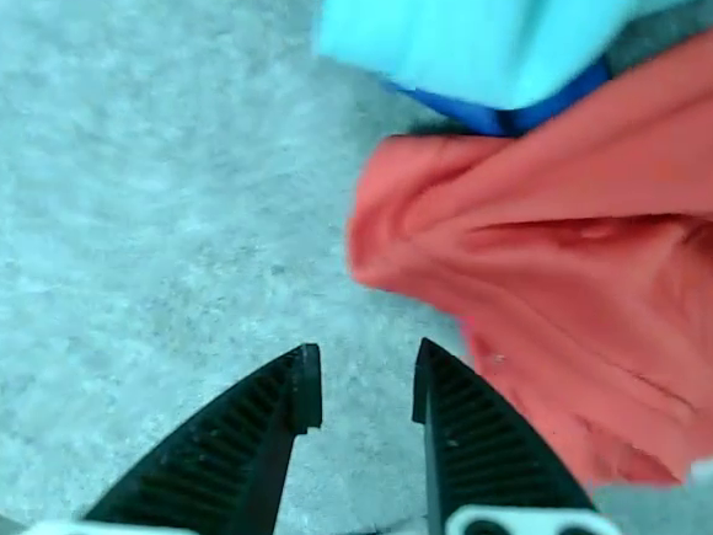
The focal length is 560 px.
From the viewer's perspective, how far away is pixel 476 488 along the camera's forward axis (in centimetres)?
8.5

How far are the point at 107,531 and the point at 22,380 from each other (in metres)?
0.16

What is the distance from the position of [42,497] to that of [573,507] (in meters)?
0.21

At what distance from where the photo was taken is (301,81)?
0.540 feet

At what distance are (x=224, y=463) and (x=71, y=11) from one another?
0.14m

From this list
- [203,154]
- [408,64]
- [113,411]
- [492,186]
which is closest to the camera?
[408,64]

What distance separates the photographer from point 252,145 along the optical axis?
0.562 feet

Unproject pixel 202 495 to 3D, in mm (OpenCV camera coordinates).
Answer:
(-23, 34, 84)

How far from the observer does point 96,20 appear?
0.522ft

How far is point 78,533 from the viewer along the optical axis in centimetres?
7.2

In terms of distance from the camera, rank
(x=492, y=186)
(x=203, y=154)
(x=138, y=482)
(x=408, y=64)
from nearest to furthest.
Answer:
1. (x=138, y=482)
2. (x=408, y=64)
3. (x=492, y=186)
4. (x=203, y=154)

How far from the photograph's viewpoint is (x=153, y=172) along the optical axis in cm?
17.4

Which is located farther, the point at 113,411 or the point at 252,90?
the point at 113,411

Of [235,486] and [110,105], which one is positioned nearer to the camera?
[235,486]

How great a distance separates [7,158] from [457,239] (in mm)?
141

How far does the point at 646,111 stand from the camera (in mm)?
135

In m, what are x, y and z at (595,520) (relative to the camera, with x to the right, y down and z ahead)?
(0.032, 0.034, 0.076)

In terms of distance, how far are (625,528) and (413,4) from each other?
0.22 meters

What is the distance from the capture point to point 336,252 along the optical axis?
0.18 m

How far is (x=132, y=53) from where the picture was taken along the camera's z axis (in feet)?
0.53

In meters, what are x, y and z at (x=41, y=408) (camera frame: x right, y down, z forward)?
(-0.117, 0.052, 0.205)

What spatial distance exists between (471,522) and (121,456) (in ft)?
0.58

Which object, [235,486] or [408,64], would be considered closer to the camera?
[235,486]
